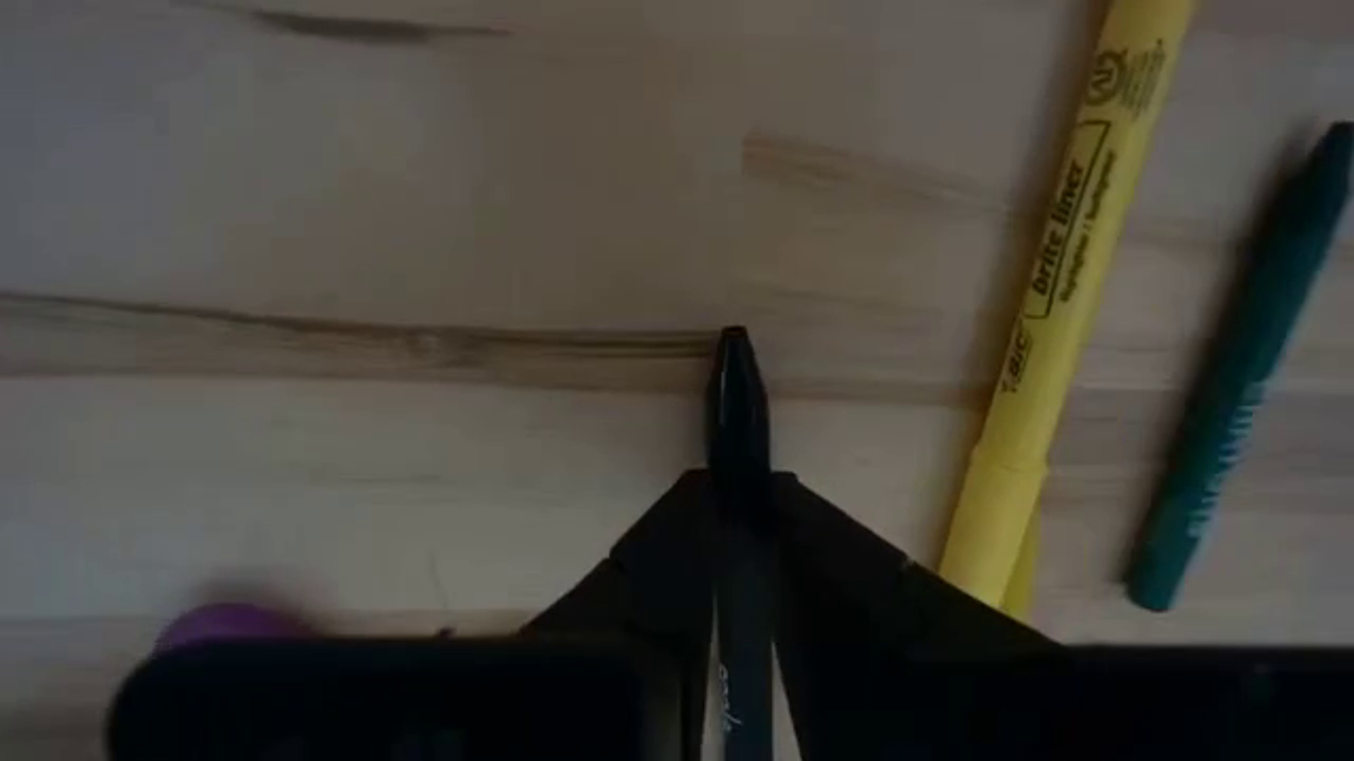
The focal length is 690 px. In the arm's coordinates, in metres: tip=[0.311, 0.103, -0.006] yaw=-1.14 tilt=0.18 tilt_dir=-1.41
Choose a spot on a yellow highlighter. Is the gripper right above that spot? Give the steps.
Yellow highlighter: pixel (1058, 275)
Where the gripper would land: (734, 484)
Error right in the picture ~ 0.046 m
Error up in the picture ~ 0.036 m
Picture right, in the arm's axes = (cos(yaw), sin(yaw)) = (cos(-1.14), sin(-1.14)) = (0.418, -0.909)
Picture up, in the arm's axes = (-sin(yaw), cos(yaw)) = (0.909, 0.418)
Move = error right * picture right + error up * picture up = 0.046 * (0.418, -0.909) + 0.036 * (0.909, 0.418) = (0.052, -0.027) m
Goal = tip + move = (0.311, 0.103) + (0.052, -0.027) = (0.363, 0.076) m
Distance to move = sqrt(0.052**2 + (-0.027)**2) = 0.059 m
Lined up (within 0.02 m)? 0.059 >= 0.02, so no
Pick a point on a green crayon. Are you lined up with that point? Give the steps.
Green crayon: pixel (1240, 402)
Where the gripper would land: (734, 484)
Error right in the picture ~ 0.086 m
Error up in the picture ~ 0.012 m
Picture right, in the arm's axes = (cos(yaw), sin(yaw)) = (cos(-1.14), sin(-1.14)) = (0.418, -0.909)
Picture up, in the arm's axes = (-sin(yaw), cos(yaw)) = (0.909, 0.418)
Move = error right * picture right + error up * picture up = 0.086 * (0.418, -0.909) + 0.012 * (0.909, 0.418) = (0.047, -0.073) m
Goal = tip + move = (0.311, 0.103) + (0.047, -0.073) = (0.358, 0.030) m
Distance to move = sqrt(0.047**2 + (-0.073)**2) = 0.087 m
Lined up (within 0.02 m)? 0.087 >= 0.02, so no
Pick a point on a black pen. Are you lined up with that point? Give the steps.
Black pen: pixel (737, 413)
Where the gripper would land: (734, 484)
Error right in the picture ~ -0.001 m
Error up in the picture ~ 0.016 m
Picture right, in the arm's axes = (cos(yaw), sin(yaw)) = (cos(-1.14), sin(-1.14)) = (0.418, -0.909)
Picture up, in the arm's axes = (-sin(yaw), cos(yaw)) = (0.909, 0.418)
Move = error right * picture right + error up * picture up = -0.001 * (0.418, -0.909) + 0.016 * (0.909, 0.418) = (0.014, 0.008) m
Goal = tip + move = (0.311, 0.103) + (0.014, 0.008) = (0.325, 0.111) m
Distance to move = sqrt(0.014**2 + 0.008**2) = 0.016 m
Lined up (within 0.02 m)? 0.016 < 0.02, so yes
